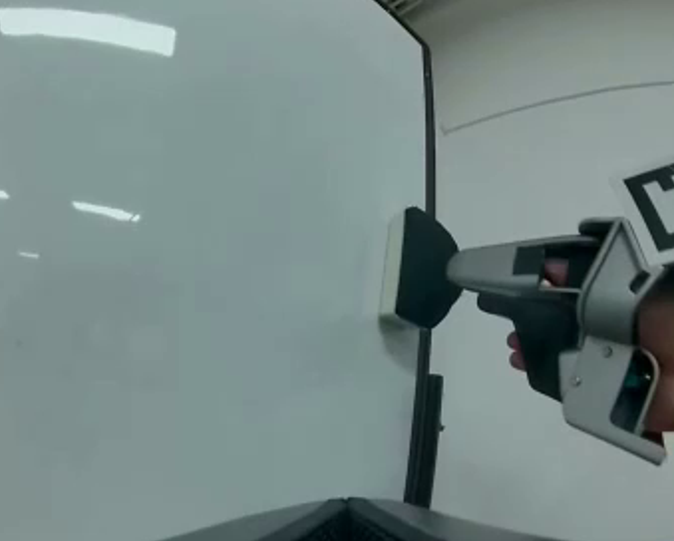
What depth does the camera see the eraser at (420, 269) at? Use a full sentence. The estimated depth of the eraser at (420, 269) from the camera is 11.0 in.
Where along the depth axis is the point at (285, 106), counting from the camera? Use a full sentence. The depth of the point at (285, 106) is 10.5 in.
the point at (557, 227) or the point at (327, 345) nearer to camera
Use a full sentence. Between the point at (557, 227) and the point at (327, 345), the one closer to the camera is the point at (327, 345).
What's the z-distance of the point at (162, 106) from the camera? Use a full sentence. The depth of the point at (162, 106) is 7.7 in.
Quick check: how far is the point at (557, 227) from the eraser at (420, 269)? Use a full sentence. The 3D distance between the point at (557, 227) and the eraser at (420, 269) comes to 30.2 in.
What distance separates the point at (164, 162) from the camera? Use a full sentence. The point at (164, 162) sits 7.4 in from the camera.
